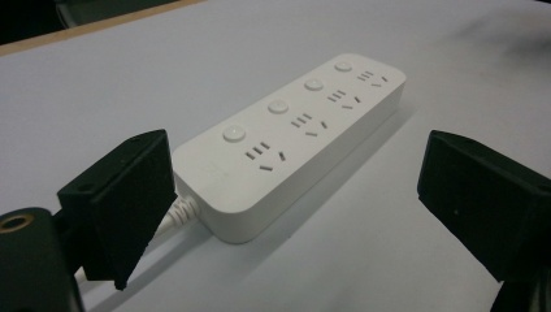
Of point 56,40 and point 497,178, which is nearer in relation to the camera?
point 497,178

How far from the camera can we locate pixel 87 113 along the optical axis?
26.0 cm

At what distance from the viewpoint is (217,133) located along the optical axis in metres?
0.190

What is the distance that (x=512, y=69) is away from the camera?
1.010 ft

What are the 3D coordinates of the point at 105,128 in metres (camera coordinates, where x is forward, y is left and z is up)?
(0.244, 0.148, 0.025)

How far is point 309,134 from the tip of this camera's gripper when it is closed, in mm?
79

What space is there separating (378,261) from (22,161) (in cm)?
26.5

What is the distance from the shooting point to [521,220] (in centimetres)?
6.2

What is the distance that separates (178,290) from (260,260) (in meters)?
0.045

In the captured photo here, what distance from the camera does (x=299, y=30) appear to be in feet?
1.304

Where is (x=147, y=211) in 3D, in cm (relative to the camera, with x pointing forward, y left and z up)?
(7.9, 3.6, -1.5)

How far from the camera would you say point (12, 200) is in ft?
0.620

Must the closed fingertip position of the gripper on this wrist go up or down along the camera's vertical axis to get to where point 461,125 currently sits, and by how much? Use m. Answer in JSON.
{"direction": "up", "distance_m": 0.028}

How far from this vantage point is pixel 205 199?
15.0cm

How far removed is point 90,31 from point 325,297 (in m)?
0.515

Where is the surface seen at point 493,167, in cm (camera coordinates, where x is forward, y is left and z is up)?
(6.9, -5.4, -0.3)

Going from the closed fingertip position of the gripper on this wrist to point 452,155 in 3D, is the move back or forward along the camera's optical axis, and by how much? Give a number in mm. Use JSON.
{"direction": "back", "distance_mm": 32}

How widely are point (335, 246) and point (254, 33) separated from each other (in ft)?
1.075

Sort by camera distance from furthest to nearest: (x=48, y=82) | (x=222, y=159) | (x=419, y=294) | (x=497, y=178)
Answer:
(x=48, y=82), (x=222, y=159), (x=419, y=294), (x=497, y=178)

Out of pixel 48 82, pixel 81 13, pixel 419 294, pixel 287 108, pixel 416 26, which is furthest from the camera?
pixel 81 13

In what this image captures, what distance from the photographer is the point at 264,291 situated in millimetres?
144

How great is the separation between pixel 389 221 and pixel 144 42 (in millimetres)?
374

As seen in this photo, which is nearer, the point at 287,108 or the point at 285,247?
the point at 285,247

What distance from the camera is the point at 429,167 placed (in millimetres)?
88

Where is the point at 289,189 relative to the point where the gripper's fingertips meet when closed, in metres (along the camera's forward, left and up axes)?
(0.059, 0.002, -0.018)

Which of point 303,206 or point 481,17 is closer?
point 303,206

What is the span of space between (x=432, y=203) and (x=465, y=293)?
0.089m
